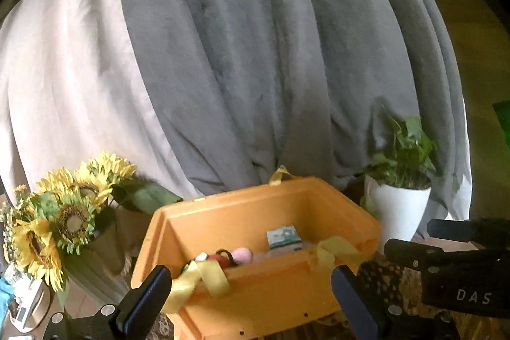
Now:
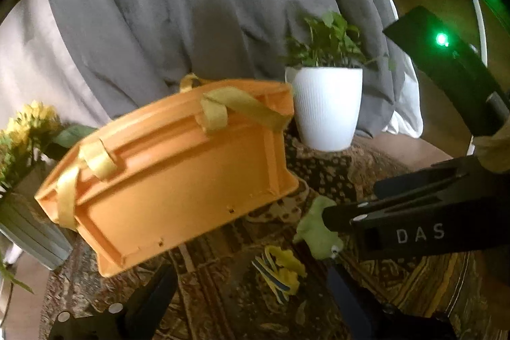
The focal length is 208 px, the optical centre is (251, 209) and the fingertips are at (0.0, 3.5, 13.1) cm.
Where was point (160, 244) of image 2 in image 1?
[241, 333]
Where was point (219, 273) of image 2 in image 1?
out of view
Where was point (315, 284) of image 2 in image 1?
out of view
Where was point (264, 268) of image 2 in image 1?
out of view
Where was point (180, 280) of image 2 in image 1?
out of view
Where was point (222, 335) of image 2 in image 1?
out of view
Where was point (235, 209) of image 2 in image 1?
[309, 314]
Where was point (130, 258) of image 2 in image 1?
[210, 339]
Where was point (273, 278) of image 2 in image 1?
out of view
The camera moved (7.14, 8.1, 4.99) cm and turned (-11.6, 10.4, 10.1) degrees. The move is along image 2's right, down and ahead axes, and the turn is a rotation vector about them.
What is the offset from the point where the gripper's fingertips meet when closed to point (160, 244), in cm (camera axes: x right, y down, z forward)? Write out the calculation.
Match in image 1: (241, 333)
Lens distortion: too large to triangulate
Depth ≈ 23.0 cm
Right of the camera ≈ -10.9 cm
Down from the camera ≈ 4.2 cm
Offset = (right, down, depth) − fingertips = (-10.9, 4.2, 23.0) − (0.0, 3.5, 13.1) = (-10.9, 0.7, 9.9) cm
Between the fingers? no
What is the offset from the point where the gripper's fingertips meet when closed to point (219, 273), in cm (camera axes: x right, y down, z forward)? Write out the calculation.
Match in image 1: out of view, so can't triangulate
Depth ≈ 20.6 cm
Right of the camera ≈ -3.4 cm
Down from the camera ≈ 6.7 cm
Offset = (right, down, depth) − fingertips = (-3.4, 6.7, 20.6) − (0.0, 3.5, 13.1) = (-3.4, 3.2, 7.5) cm
Between the fingers? no
